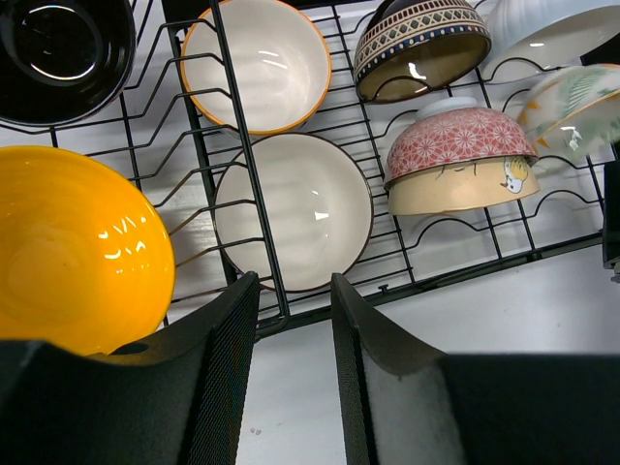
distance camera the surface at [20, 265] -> 20.8 centimetres
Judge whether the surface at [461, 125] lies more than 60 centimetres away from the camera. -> no
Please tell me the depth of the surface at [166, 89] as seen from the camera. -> 35.2 centimetres
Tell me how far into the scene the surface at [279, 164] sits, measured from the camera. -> 29.2 centimetres
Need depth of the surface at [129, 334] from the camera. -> 22.5 centimetres
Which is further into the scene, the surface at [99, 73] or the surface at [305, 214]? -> the surface at [305, 214]
